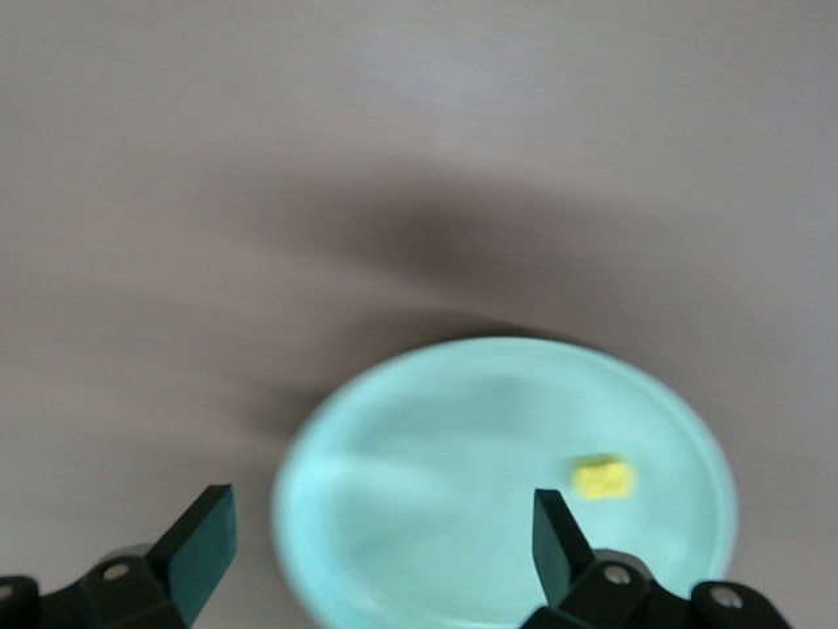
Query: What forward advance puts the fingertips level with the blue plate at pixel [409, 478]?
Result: 75 millimetres
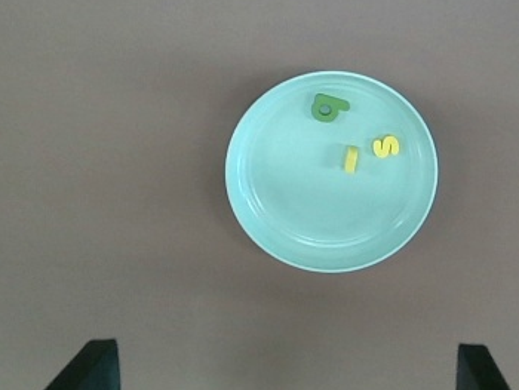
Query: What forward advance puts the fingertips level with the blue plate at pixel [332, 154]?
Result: 392 millimetres
